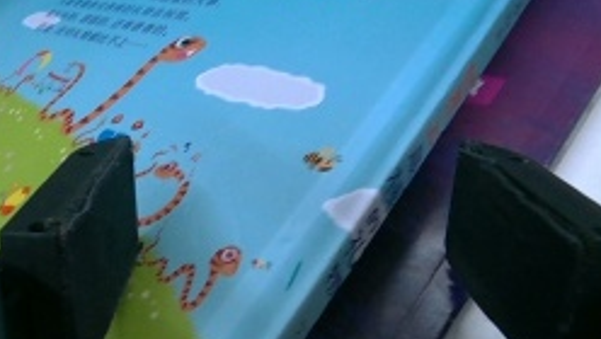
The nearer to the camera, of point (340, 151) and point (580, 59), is point (340, 151).
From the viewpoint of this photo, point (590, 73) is 14.0cm away.
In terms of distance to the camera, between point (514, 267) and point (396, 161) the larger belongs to point (396, 161).
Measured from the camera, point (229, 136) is 11.9cm away.
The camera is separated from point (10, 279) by 6.5cm.
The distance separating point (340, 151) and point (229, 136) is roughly 2.8cm.
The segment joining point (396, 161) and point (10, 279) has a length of 6.8cm.
